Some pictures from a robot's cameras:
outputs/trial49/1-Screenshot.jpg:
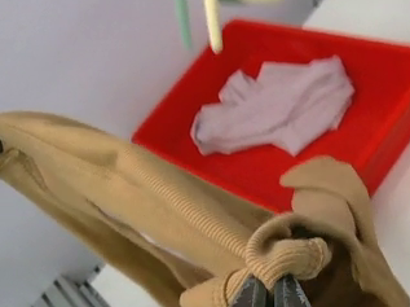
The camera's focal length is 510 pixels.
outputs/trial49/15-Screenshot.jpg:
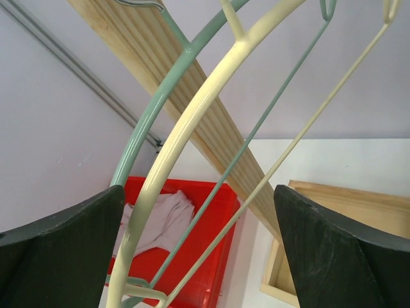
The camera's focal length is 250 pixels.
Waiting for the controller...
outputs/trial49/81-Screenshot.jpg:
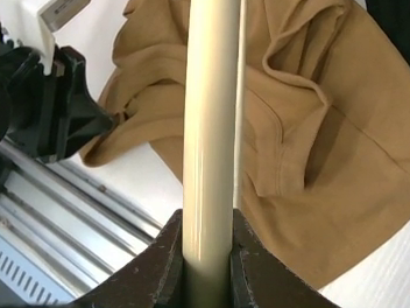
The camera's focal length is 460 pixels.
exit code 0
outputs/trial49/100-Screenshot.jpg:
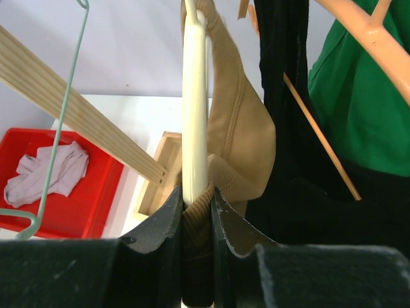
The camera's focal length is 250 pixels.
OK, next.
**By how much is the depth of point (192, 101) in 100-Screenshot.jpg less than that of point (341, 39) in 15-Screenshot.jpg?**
28.0 cm.

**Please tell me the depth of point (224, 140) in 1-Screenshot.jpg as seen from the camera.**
83.9 cm.

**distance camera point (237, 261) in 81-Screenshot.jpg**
9.6 cm.

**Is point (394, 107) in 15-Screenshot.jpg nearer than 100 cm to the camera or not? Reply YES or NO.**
YES.

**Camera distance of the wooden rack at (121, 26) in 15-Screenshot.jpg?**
14.1 cm.

